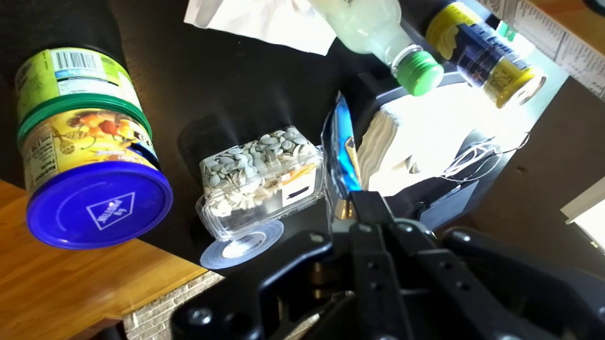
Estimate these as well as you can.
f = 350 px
In the real world, how long is the stacked tubs? Use a full sentence. At its longest, the stacked tubs measures roughly 153 millimeters.
